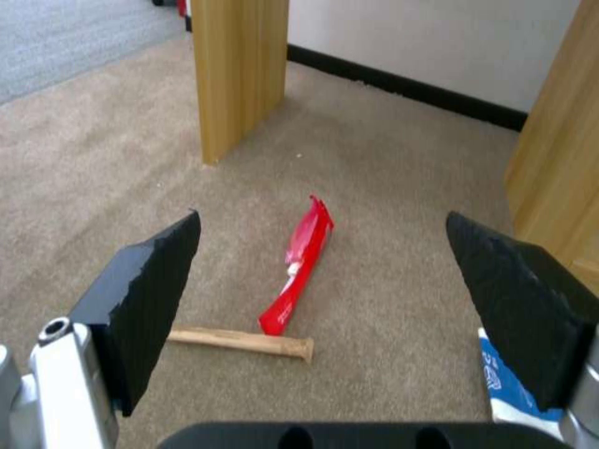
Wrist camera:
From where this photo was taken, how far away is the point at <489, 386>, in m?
0.382
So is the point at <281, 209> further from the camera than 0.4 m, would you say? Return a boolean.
True
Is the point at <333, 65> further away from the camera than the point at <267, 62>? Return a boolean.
True
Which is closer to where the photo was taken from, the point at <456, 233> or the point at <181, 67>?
point at <456, 233>
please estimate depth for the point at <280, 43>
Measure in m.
0.852
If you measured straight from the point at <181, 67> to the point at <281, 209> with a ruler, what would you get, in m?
0.668
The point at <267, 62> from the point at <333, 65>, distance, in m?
0.382
